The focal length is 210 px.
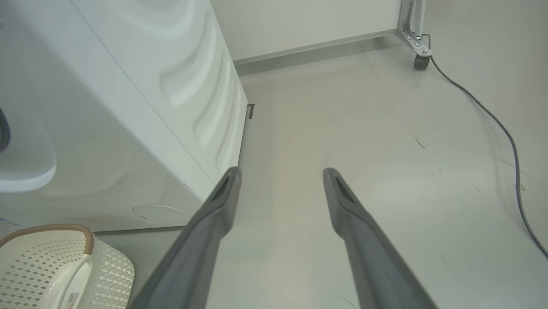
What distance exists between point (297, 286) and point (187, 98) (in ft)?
1.229

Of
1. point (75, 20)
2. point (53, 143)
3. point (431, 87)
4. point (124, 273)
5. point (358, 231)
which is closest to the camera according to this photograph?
point (358, 231)

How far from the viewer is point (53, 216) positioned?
42.9 centimetres

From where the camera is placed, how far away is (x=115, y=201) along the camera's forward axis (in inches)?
14.90

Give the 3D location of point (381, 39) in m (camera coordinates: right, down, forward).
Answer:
(0.456, -0.544, 0.878)

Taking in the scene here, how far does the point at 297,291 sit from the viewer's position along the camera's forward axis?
37.0cm

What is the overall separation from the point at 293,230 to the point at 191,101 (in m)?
0.313

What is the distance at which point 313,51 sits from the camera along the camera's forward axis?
36.49 inches

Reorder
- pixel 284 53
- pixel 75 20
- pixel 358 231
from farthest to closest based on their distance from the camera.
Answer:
pixel 284 53, pixel 75 20, pixel 358 231

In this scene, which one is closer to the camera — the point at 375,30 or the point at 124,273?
the point at 124,273

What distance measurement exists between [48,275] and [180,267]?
66.3 cm

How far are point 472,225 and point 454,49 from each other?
2.329 ft

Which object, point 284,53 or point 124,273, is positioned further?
point 284,53

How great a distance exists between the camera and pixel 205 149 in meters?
0.389

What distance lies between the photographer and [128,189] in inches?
13.68

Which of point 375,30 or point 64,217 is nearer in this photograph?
point 64,217

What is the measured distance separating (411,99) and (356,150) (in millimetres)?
262

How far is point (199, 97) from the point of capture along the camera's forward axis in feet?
1.275

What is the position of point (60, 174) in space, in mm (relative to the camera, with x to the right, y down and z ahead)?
(-327, 9, 317)

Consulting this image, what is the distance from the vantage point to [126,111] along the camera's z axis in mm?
234

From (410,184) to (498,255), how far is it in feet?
0.598

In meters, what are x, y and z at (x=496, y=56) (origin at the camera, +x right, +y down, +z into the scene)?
(0.752, -0.378, 0.668)

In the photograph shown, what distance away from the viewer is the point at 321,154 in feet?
1.831
